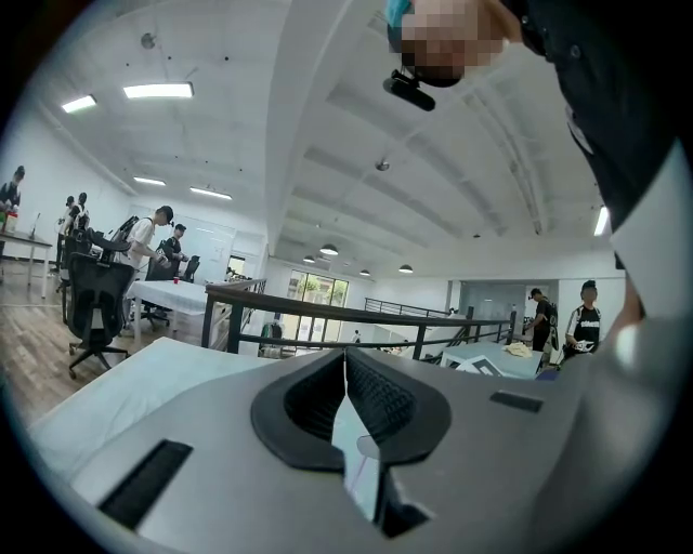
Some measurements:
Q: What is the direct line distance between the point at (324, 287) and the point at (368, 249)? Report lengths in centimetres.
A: 258 centimeters
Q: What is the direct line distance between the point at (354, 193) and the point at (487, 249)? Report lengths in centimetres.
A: 477 centimeters
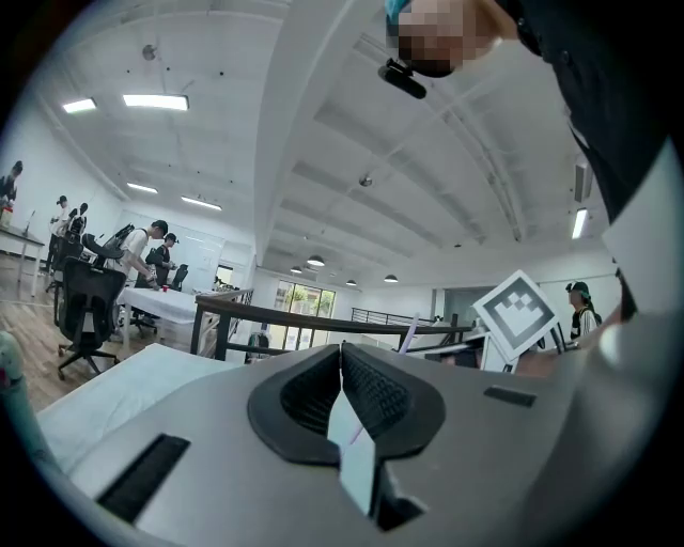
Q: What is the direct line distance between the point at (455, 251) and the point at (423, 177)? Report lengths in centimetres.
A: 376 centimeters
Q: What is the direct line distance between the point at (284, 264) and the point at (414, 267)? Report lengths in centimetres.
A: 540 centimeters
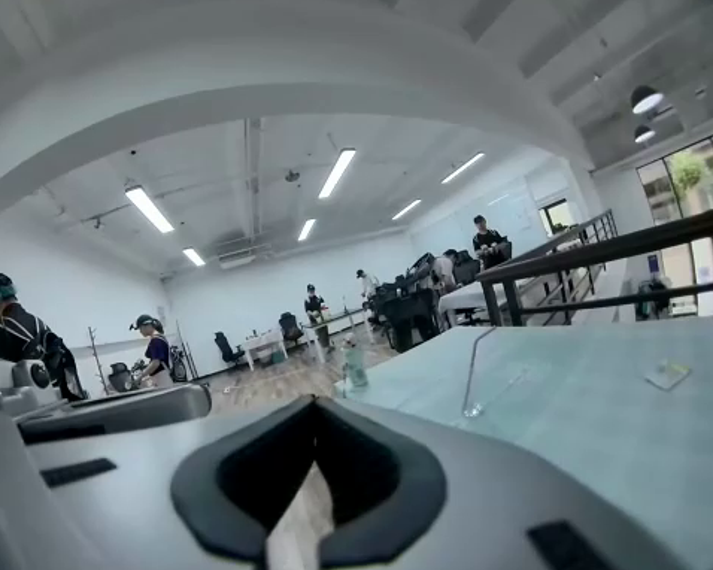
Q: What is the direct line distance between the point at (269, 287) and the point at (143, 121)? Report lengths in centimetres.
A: 499 centimeters
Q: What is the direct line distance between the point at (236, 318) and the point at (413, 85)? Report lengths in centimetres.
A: 557 centimeters
